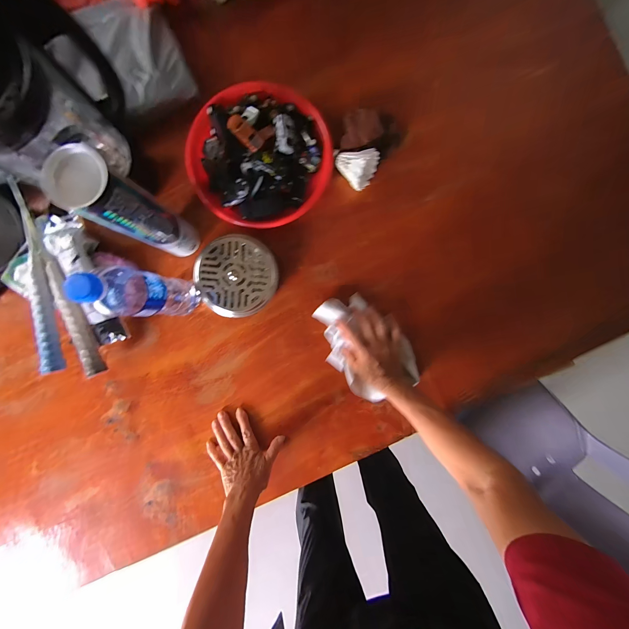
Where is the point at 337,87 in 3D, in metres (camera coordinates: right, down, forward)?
(0.048, -0.477, 0.560)

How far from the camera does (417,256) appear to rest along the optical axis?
0.56 m

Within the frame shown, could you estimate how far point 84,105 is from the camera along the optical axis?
1.163 ft

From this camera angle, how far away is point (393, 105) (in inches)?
21.17

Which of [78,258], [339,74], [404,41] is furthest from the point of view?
[339,74]

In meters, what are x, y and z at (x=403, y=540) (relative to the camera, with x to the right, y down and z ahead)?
(0.181, 0.458, 0.538)

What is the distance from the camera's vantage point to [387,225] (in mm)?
490

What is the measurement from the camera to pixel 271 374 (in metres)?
0.51

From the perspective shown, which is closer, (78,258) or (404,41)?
(78,258)

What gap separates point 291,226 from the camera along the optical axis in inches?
19.59

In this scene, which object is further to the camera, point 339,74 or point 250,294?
point 339,74

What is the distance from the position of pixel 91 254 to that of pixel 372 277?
50.1 centimetres

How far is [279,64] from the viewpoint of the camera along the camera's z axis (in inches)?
21.53

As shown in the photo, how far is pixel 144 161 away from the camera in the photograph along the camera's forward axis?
1.596 feet

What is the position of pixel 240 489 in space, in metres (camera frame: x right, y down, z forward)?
(-0.118, 0.281, 0.426)

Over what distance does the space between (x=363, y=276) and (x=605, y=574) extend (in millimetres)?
422

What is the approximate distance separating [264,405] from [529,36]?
32.61 inches

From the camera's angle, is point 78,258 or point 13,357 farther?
point 13,357

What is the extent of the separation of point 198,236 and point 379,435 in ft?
1.67

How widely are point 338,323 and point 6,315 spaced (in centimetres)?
62.8

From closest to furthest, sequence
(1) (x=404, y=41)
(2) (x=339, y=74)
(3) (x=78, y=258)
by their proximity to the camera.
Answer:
(3) (x=78, y=258)
(1) (x=404, y=41)
(2) (x=339, y=74)

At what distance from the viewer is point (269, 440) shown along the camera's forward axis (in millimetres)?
502

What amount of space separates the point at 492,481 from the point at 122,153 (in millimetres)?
672
